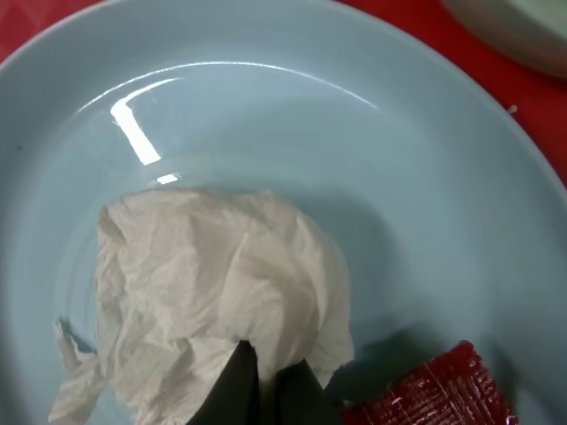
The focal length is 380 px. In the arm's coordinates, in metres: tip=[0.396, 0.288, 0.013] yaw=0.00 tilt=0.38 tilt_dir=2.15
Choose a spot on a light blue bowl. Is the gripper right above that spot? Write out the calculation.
Light blue bowl: pixel (229, 95)
Spot straight below the gripper: (276, 329)
Error right in the image ≈ -0.012 m
Error up in the image ≈ 0.064 m
Image right, in the arm's axes = (cos(yaw), sin(yaw)) = (cos(0.00), sin(0.00)) = (1.000, 0.000)
Image up, in the arm's axes = (-sin(yaw), cos(yaw)) = (0.000, 1.000)
Move = error right × image right + error up × image up = -0.012 × (1.000, 0.000) + 0.064 × (0.000, 1.000) = (-0.012, 0.064) m
Target = tip + move = (0.396, 0.288) + (-0.012, 0.064) = (0.384, 0.352) m
Distance to move = √((-0.012)² + 0.064²) = 0.065 m
Lined up (within 0.02 m)? 0.065 ≥ 0.02, so no
